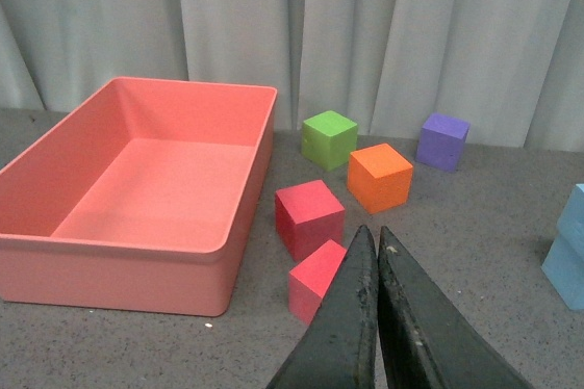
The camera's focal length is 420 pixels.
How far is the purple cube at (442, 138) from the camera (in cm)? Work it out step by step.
Physical span: about 8.0 cm
Edge pixels: (434, 167), (448, 117)
Span in the image = sqrt((448 - 434)^2 + (167 - 117)^2) = 52 px
Distance from the camera = focal length * physical span / span in the image = 420 * 8.0 / 52 = 64.6 cm
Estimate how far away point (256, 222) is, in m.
0.519
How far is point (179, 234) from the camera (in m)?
0.493
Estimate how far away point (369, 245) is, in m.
0.089
